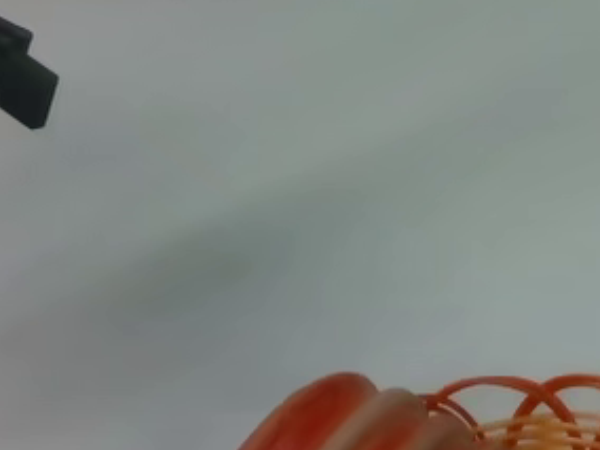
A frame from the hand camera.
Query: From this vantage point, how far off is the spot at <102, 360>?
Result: The depth is 47.5cm.
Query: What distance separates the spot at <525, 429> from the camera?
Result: 35.2cm.
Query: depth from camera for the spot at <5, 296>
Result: Roughly 52.6cm.
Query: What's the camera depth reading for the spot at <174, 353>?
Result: The camera is 46.4cm from the spot at <174, 353>.
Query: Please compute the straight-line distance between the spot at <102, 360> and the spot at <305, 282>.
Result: Roughly 7.9cm in a straight line.
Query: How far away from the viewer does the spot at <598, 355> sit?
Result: The spot at <598, 355> sits about 39.8cm away.
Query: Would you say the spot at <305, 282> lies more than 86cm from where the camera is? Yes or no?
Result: No.
